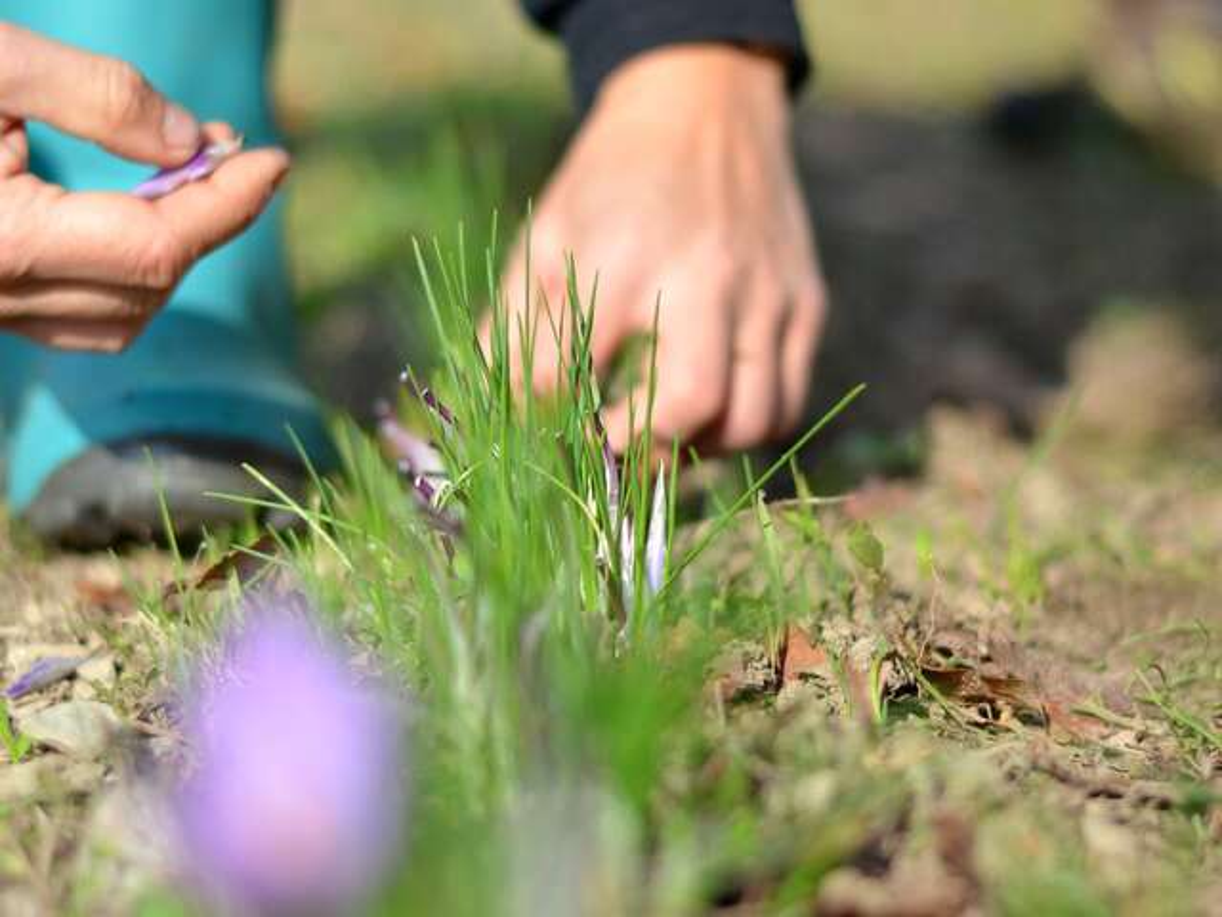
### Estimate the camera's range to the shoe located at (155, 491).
0.748 m

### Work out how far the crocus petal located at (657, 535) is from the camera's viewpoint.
0.619 m

